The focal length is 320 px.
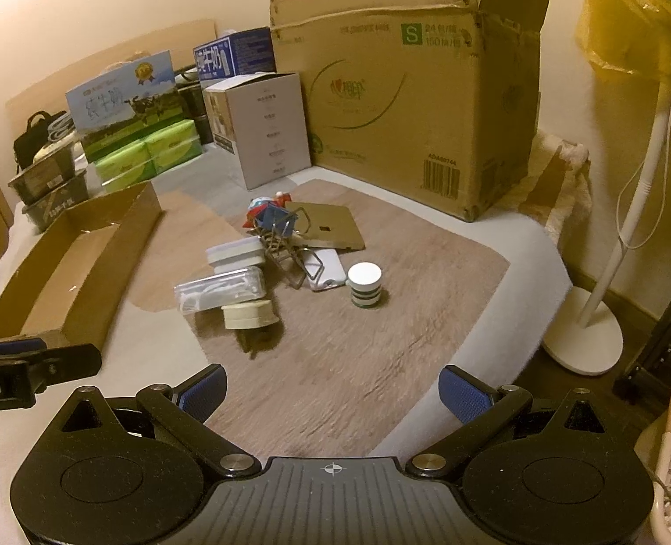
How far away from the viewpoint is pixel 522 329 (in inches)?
11.81

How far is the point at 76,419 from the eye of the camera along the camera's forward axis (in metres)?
0.059

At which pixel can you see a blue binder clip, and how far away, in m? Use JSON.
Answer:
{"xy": [277, 220], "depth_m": 0.324}

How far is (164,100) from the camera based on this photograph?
65.1 centimetres

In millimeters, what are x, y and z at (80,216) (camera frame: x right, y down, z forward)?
(-489, -116, 486)

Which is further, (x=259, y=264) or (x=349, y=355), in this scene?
(x=259, y=264)

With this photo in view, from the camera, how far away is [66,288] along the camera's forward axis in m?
0.386

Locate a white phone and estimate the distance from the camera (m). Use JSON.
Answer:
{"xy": [329, 265], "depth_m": 0.356}

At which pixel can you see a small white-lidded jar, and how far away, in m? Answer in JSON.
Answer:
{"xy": [365, 285], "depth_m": 0.298}

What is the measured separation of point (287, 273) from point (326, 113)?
0.983 ft

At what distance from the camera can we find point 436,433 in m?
0.220

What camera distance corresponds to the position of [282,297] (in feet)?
1.110

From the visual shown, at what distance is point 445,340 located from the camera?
275 mm

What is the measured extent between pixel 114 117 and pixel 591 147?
1.234 meters

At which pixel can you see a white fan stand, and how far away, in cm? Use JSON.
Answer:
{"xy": [597, 328], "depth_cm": 74.7}

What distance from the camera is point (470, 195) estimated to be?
38.7 cm

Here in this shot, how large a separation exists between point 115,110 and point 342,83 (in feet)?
1.840

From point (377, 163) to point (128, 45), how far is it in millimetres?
1790

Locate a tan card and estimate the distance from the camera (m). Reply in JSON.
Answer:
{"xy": [329, 226], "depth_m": 0.398}

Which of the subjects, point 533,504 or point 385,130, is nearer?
point 533,504

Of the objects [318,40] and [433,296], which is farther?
[318,40]

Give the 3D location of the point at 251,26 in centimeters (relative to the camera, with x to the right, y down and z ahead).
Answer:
(-44.8, -133.9, 136.2)
